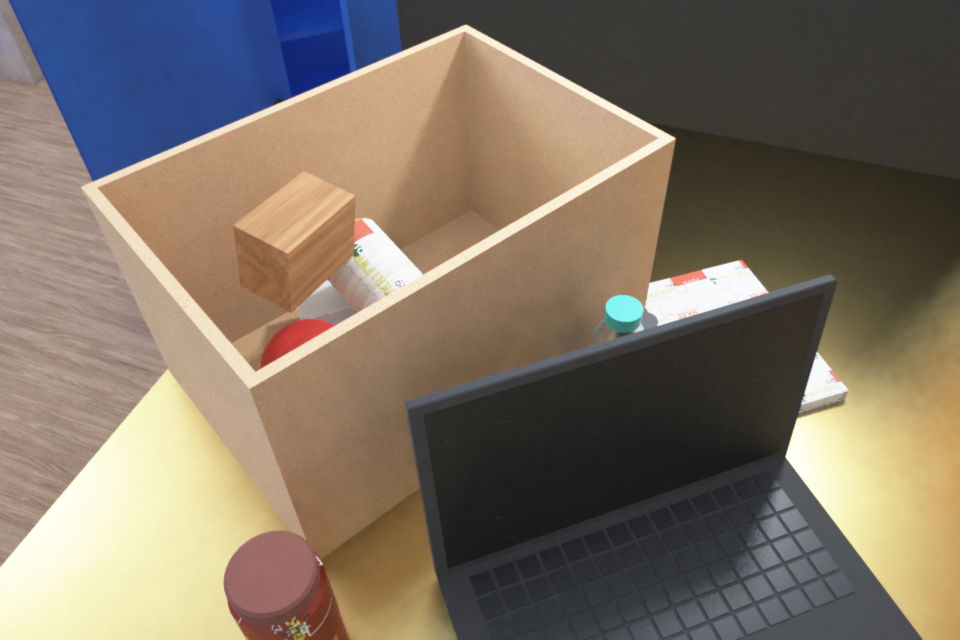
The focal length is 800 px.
* **camera range to the laptop located at (x=645, y=490):** 0.627 m
* **which nearer the block located at (x=295, y=240) or the jar located at (x=282, y=590):** the jar
* **nearer of the spot at pixel (x=319, y=368) and the spot at pixel (x=318, y=163):** the spot at pixel (x=319, y=368)
* **the spot at pixel (x=760, y=481) observed depth:** 0.653 m
* **the laptop located at (x=645, y=490) / the block located at (x=295, y=240) distance:** 0.332 m
* **closest between the spot at pixel (x=30, y=141) and the spot at pixel (x=549, y=97):** the spot at pixel (x=549, y=97)
* **the spot at pixel (x=30, y=141) ↔ the jar located at (x=282, y=590) distance:** 2.631 m
* **camera depth of the spot at pixel (x=190, y=439):** 0.711 m
